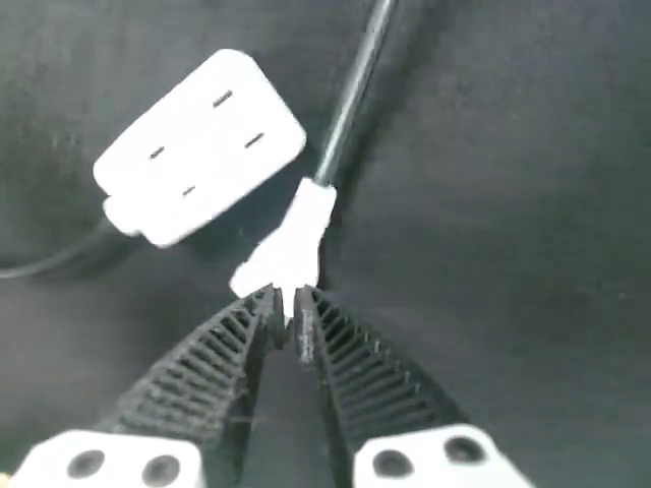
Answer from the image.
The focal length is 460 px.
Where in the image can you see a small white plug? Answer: (293, 238)
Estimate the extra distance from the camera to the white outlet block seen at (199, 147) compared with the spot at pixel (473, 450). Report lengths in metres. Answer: 0.04
